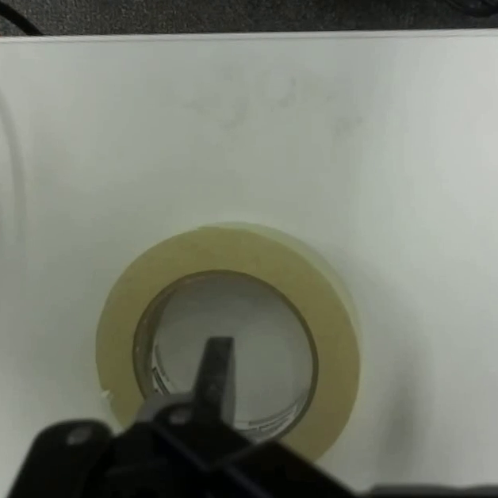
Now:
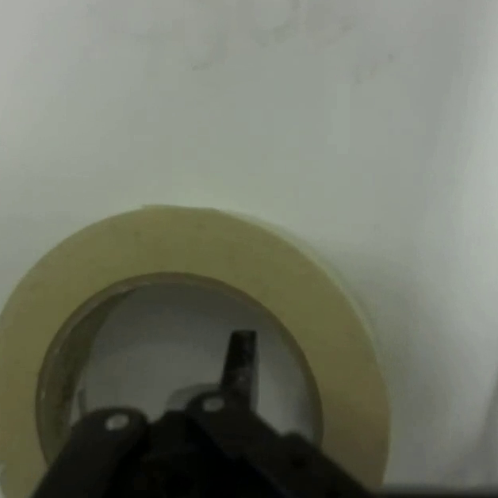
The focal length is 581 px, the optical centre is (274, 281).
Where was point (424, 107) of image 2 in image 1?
[380, 152]
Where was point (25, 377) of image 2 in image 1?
[126, 338]
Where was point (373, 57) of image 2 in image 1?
[346, 119]
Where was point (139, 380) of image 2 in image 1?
[196, 337]
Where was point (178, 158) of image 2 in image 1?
[216, 188]
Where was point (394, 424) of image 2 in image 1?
[367, 361]
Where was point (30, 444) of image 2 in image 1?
[130, 381]
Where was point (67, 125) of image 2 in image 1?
[139, 167]
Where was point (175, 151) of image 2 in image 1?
[214, 183]
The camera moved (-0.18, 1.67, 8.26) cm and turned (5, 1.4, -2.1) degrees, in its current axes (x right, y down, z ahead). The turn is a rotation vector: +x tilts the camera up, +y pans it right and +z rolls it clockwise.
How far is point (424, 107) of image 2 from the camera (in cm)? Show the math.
Match in image 1: (380, 152)
Lens distortion: small
Without the rotation = (380, 152) rotated by (-5, -1.4, 2.1) degrees = (368, 208)
Disparity in y = 208 - 107 = 101 px
Pixels from centre = 208 - 281 = -73 px
Depth = (focal length × move down - pixels from centre × move ahead) / disparity = (581 × 1.67 - (-73) × 8.26) / 101 = (970.27 - (-602.98)) / 101 = 1573.25 / 101 = 15.6 cm
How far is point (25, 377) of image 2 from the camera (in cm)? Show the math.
Match in image 1: (126, 338)
Lens distortion: small
Without the rotation = (126, 338) rotated by (-5, -1.4, 2.1) degrees = (106, 384)
Disparity in x = 106 - 25 = 81 px
Pixels from centre = 106 - 274 = -168 px
Depth = (focal length × move right - pixels from centre × move ahead) / disparity = (581 × (-0.18) - (-168) × 8.26) / 81 = (-104.58 - (-1387.68)) / 81 = 1283.1 / 81 = 15.8 cm
